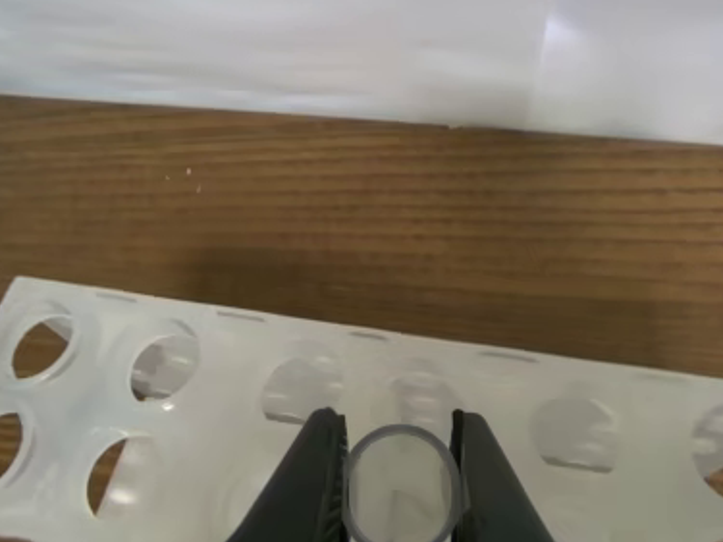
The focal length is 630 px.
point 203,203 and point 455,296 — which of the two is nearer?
point 455,296

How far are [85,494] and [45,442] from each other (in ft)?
0.050

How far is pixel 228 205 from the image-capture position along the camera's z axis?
0.277m

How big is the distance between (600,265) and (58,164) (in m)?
0.247

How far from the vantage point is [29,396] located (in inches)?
5.59

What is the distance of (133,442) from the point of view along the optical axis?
136 mm

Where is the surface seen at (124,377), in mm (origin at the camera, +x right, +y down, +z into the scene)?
(-52, 23, 141)

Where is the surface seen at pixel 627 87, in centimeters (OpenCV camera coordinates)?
(10.7, -7.4, 24.4)

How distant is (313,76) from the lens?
0.907 feet

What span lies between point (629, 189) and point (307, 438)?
0.213 meters

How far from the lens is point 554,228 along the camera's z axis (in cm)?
25.1

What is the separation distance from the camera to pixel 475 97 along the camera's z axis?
0.264 metres

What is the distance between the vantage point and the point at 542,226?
0.251 m

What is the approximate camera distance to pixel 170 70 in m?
0.294

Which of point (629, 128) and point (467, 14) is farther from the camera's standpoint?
point (629, 128)

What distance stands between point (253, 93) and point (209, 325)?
179 millimetres

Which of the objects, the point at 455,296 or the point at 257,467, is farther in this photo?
the point at 455,296

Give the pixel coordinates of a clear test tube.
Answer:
(401, 502)
